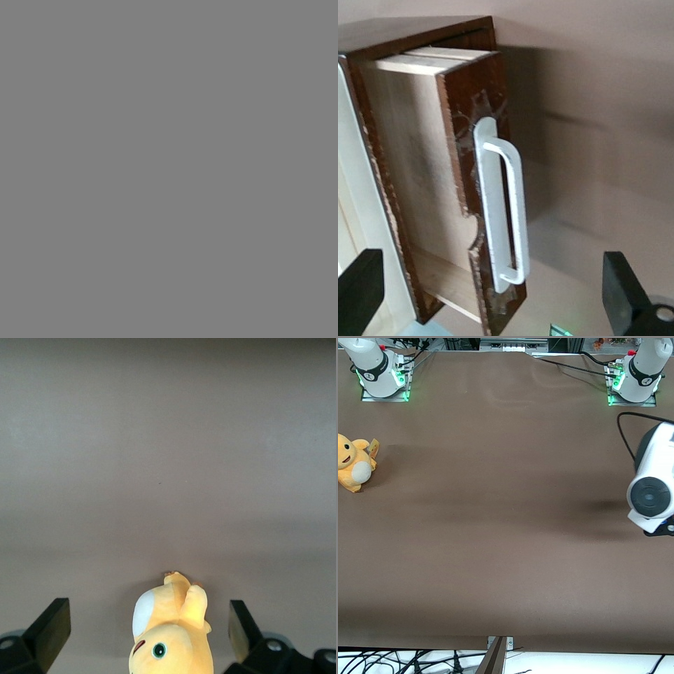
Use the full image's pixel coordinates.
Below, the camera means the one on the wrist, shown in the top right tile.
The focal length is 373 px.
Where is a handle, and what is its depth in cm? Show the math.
Pixel: (500, 215)
Opposite edges: (483, 206), (525, 200)
Span in the image = √((525 - 483)² + (206 - 200)²) = 42 px
Real span ≈ 4.3 cm
Distance = focal length · real span / span in the image = 373 · 4.3 / 42 = 38.2 cm
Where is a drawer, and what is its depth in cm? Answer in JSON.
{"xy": [437, 190], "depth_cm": 44.4}
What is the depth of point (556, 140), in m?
0.503
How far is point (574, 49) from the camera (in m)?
0.430
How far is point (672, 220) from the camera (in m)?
0.444
